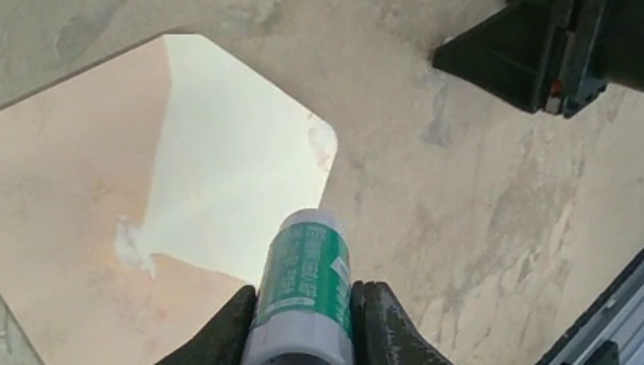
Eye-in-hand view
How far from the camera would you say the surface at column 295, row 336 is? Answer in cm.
10.5 centimetres
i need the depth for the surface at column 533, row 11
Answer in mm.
366 millimetres
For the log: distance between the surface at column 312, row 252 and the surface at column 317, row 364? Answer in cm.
3.5 centimetres
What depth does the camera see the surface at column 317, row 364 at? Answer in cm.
10.5 centimetres
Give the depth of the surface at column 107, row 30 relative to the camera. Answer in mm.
294 millimetres
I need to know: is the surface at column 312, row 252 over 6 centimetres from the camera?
yep
